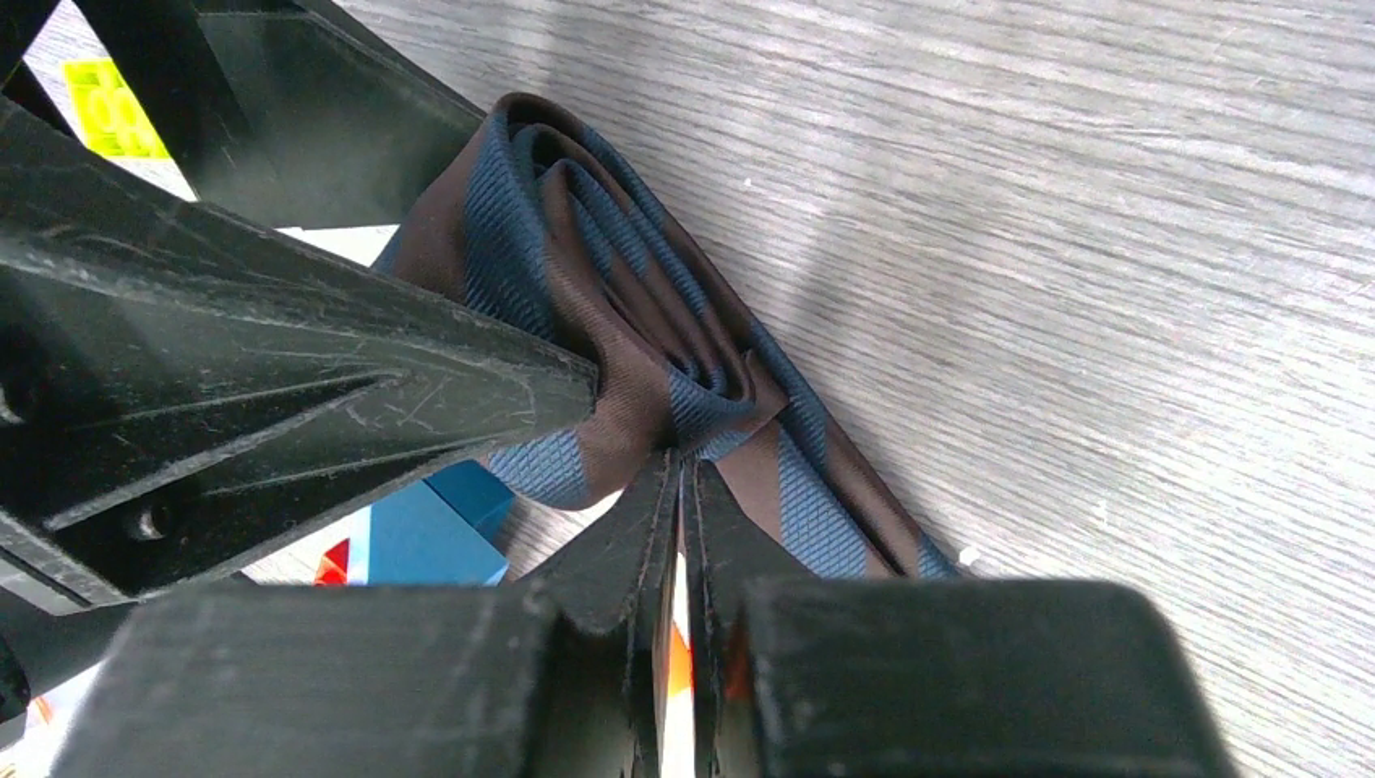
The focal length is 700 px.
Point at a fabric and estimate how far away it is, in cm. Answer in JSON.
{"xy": [542, 239], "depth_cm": 12.7}
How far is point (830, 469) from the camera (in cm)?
15.8
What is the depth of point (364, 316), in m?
0.096
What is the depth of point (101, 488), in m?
0.093
